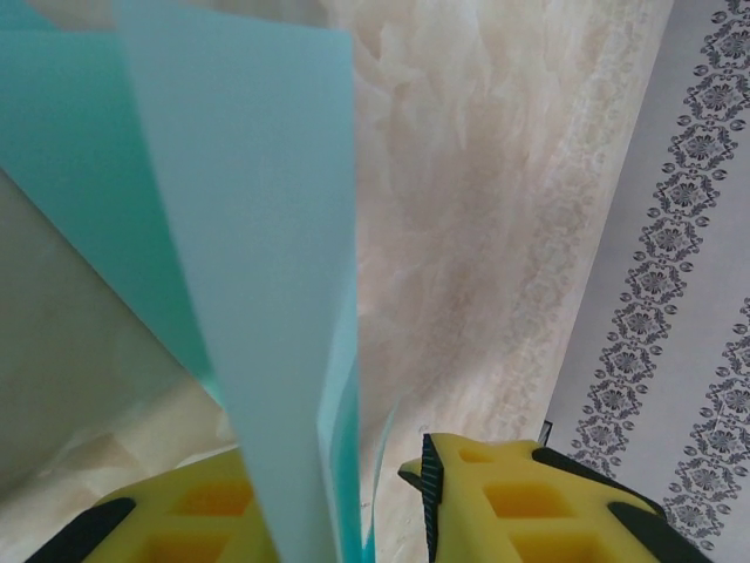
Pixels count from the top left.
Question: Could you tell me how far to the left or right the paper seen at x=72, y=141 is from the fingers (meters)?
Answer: left: 0.046 meters

